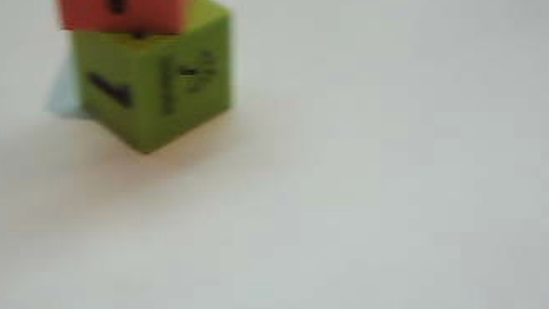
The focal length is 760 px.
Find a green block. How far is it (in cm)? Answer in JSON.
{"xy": [151, 86], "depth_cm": 30.6}
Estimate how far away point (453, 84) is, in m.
0.357
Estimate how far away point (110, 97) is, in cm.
32.6
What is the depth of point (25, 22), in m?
0.417
